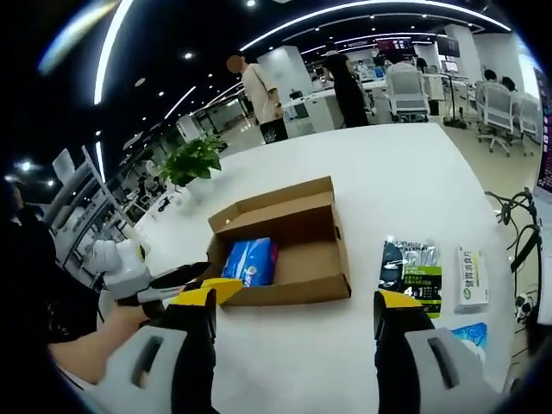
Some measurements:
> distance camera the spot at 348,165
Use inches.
23.5
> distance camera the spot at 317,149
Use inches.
31.3
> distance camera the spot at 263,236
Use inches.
16.3
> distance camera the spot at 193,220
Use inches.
29.3
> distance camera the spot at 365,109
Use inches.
89.3
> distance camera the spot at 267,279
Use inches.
13.4
